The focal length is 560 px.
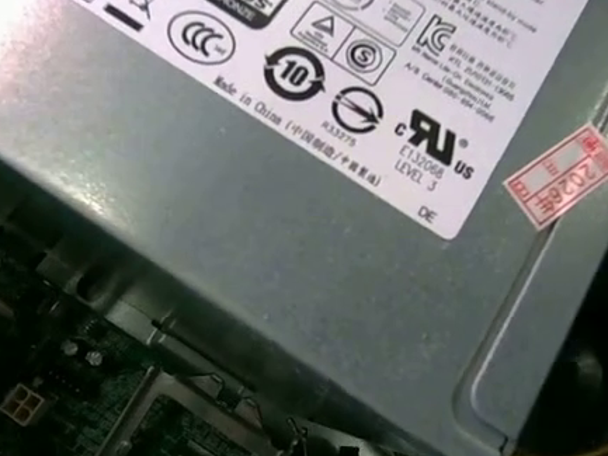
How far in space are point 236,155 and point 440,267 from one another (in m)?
0.03

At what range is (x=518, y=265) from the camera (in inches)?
2.45

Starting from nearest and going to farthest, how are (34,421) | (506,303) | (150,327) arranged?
1. (506,303)
2. (34,421)
3. (150,327)

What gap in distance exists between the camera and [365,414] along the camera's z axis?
6.2cm

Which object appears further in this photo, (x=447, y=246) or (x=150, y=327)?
(x=150, y=327)

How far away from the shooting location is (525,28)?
0.07 metres

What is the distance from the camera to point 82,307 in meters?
0.19

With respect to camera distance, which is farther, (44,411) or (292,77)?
(44,411)

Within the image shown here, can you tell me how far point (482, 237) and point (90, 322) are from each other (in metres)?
0.16

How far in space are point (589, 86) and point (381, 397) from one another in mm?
47

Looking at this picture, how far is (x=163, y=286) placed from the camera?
0.228 feet

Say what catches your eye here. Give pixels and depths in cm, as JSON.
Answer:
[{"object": "grey power supply box", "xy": [281, 124], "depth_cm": 6.3}]

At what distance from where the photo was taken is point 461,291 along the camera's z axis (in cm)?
6.0

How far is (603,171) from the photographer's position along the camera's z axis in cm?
6.7

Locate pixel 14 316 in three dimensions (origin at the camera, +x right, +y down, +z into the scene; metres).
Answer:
(-0.099, 0.030, 0.189)

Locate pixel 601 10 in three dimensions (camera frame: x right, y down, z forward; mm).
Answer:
(39, -29, 74)

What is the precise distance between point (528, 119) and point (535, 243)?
0.02 meters

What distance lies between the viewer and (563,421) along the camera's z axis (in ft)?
0.70
